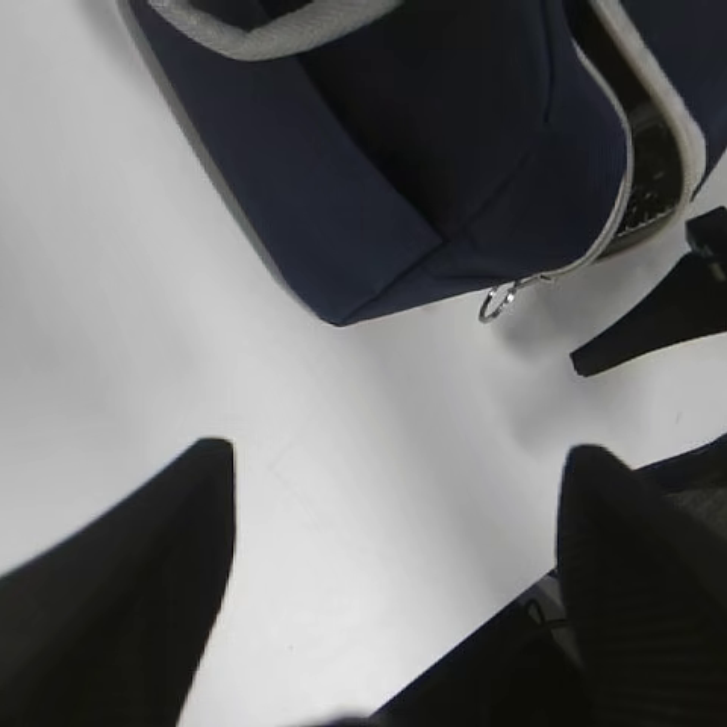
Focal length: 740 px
| Euclidean distance to the lunch bag at pixel 409,153 from fingertips | 0.153 meters |
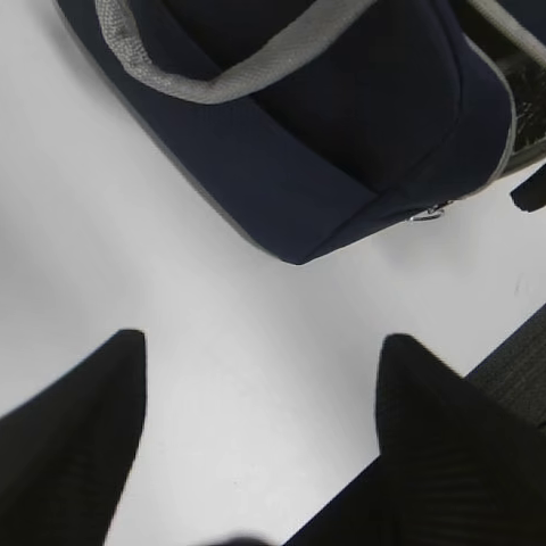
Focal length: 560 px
| Euclidean distance to the bag at pixel 328,113 from fingertips | 0.132 meters |
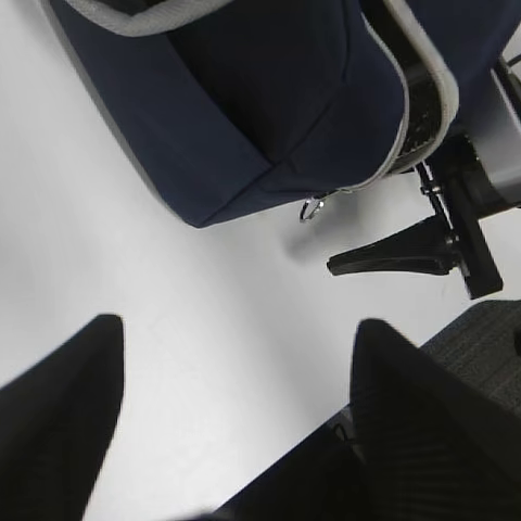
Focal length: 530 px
| Euclidean distance to the bag at pixel 268,98 from fingertips | 0.142 meters |
